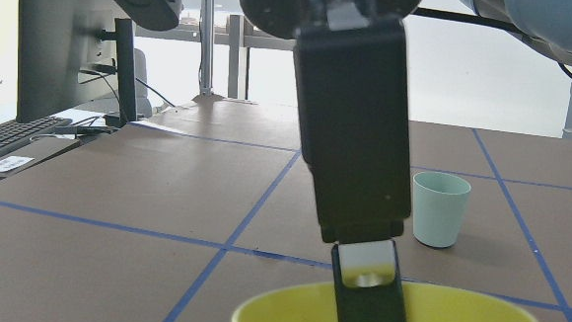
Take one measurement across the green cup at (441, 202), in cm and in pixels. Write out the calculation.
Physical span ≈ 10.1 cm
Endpoints: (440, 247), (442, 173)
Apparent span = √((442 − 440)² + (247 − 173)²) = 74 px
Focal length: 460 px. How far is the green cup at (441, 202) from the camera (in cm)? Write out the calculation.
Depth = focal length × physical span ÷ apparent span = 460 × 10.1 ÷ 74 = 62.8 cm
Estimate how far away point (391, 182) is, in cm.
13.4
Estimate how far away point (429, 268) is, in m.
0.565
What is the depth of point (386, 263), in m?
0.155
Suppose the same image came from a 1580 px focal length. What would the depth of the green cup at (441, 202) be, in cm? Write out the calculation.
Depth = focal length × physical span ÷ apparent span = 1580 × 10.1 ÷ 74 = 215.6 cm
